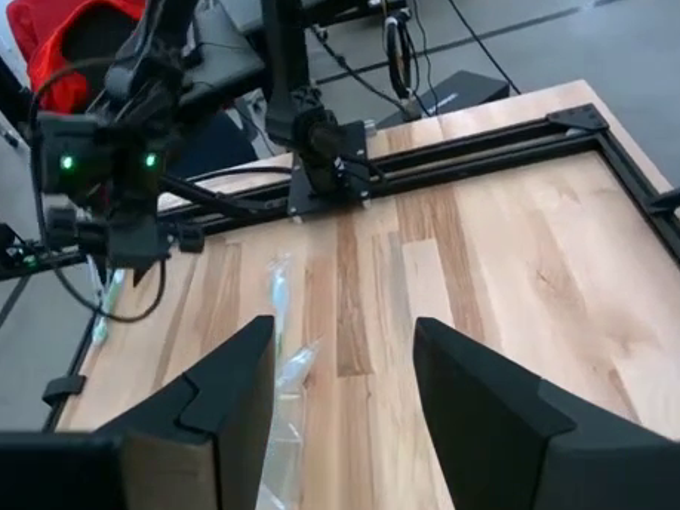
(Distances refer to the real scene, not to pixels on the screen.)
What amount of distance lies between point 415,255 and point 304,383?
0.700ft

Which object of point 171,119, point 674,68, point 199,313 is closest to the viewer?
point 171,119

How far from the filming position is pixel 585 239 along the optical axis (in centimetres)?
56.8

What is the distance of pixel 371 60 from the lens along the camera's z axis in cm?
290.3

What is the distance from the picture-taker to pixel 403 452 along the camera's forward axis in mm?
451

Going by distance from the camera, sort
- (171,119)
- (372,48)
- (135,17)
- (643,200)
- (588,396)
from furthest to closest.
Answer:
(372,48) → (135,17) → (643,200) → (171,119) → (588,396)

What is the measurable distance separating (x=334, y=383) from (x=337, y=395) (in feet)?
0.048

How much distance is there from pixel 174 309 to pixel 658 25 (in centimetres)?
276.0

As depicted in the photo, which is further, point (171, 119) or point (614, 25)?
point (614, 25)

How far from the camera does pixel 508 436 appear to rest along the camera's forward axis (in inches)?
2.68

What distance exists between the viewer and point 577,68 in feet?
7.690

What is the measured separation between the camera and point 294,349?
0.564 m

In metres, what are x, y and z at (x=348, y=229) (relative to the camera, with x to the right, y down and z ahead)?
(0.011, -0.037, 0.686)

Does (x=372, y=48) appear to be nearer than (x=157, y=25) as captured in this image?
No

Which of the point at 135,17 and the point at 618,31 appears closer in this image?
the point at 135,17

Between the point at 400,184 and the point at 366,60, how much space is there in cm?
245.9

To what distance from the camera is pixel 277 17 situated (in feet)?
1.835

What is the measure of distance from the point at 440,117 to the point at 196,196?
42.0cm

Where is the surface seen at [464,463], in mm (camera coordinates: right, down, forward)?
(21, 35, 82)

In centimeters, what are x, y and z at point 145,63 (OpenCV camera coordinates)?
(-19.2, -18.9, 45.8)

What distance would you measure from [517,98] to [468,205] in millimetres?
253

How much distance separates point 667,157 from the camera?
1.804m

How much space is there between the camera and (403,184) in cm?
70.5
